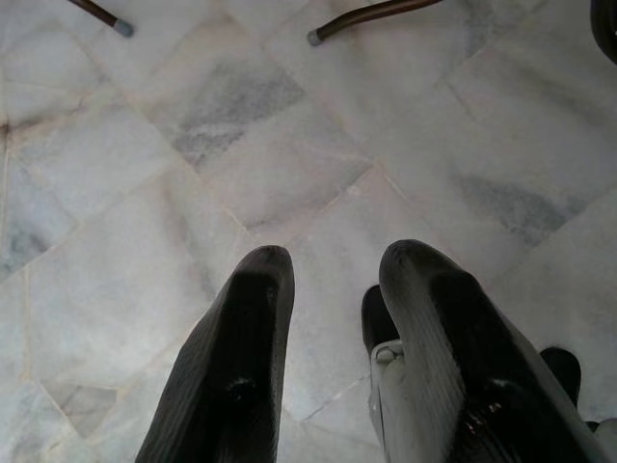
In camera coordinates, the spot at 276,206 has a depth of 69.3cm.
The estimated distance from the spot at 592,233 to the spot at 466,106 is 30.0cm.
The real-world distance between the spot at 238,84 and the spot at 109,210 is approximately 33.9cm.
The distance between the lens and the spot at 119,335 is 69.4cm.
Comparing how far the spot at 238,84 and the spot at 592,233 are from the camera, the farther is the spot at 238,84.
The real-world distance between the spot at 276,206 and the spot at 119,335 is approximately 36.3cm.
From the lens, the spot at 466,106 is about 69.2cm away.
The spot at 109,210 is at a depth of 72.8cm.
